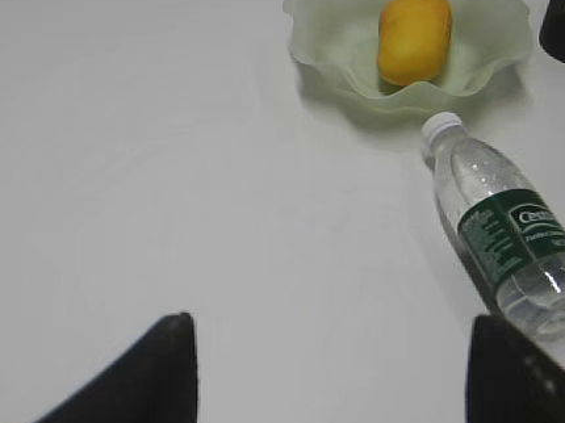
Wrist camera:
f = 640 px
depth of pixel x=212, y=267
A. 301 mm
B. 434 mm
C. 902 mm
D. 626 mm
B.
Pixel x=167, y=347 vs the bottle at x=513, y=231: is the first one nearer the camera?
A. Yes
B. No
A.
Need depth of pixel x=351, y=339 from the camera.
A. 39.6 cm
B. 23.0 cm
A.
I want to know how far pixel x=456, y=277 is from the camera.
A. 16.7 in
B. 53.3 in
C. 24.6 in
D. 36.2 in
A.
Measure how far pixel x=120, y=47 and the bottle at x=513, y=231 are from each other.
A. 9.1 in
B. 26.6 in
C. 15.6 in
C.
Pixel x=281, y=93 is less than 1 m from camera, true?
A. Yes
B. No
A.
